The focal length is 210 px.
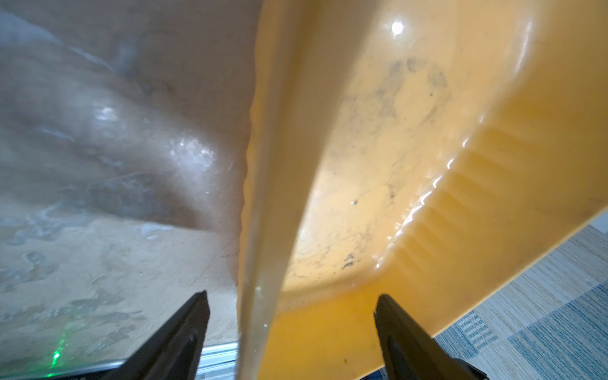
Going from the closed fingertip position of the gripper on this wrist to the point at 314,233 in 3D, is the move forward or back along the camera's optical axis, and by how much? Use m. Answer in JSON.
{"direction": "forward", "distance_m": 0.044}

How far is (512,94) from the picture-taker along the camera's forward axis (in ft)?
0.373

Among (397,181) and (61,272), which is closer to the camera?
(61,272)

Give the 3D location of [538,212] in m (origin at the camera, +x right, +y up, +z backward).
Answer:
(0.127, -0.013, -0.111)

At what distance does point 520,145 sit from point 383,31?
0.101 m

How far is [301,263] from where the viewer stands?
15.6 centimetres

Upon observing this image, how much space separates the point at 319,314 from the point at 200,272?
0.364 feet

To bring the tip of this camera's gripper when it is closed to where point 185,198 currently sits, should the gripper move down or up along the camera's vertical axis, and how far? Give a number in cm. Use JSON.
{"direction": "up", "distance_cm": 4.5}

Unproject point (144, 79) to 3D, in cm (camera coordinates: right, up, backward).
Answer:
(-4.8, 3.1, -6.7)

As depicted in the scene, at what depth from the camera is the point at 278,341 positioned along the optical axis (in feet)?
0.534

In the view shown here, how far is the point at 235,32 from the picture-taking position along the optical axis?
0.067 metres

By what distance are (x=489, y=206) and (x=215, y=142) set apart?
15.9 cm

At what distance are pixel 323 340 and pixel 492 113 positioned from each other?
0.188 meters

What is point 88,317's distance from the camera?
0.393ft

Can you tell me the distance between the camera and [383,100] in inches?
3.84

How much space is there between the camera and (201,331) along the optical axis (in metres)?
0.088

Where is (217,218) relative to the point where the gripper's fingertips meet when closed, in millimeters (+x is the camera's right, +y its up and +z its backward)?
(-41, 35, -13)

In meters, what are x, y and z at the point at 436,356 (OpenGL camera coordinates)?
(0.041, -0.046, -0.062)

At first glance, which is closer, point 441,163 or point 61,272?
point 61,272

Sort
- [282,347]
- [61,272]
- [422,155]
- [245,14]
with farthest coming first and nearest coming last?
[282,347] → [422,155] → [61,272] → [245,14]

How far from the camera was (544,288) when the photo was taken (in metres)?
0.532

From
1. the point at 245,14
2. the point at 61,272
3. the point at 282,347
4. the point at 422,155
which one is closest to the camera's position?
the point at 245,14

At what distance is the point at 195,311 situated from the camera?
8.2 centimetres

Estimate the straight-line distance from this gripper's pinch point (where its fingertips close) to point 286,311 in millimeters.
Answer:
97

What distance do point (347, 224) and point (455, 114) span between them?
0.284ft

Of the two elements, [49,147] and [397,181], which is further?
[397,181]

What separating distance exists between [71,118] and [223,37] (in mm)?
53
